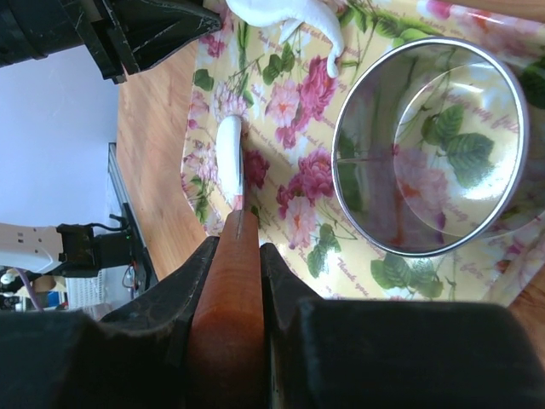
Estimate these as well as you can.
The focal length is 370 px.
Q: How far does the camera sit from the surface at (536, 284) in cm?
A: around 12.8 centimeters
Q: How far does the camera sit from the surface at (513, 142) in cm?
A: around 12.5 centimeters
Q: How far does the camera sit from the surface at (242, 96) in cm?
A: around 28.1 centimeters
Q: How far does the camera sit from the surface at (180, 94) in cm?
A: around 41.0 centimeters
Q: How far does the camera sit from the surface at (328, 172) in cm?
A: around 20.4 centimeters
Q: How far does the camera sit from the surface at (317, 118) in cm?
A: around 20.9 centimeters
